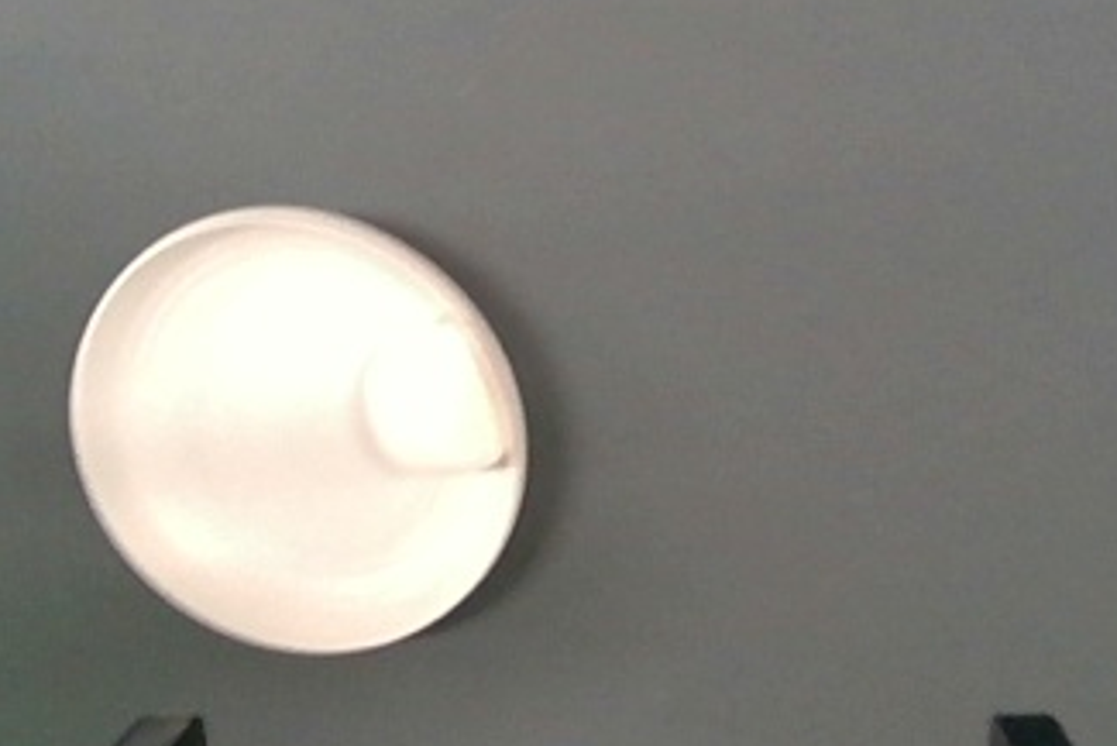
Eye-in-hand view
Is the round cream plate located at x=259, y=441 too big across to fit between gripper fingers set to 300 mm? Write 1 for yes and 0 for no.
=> 0
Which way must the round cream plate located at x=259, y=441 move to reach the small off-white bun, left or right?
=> right
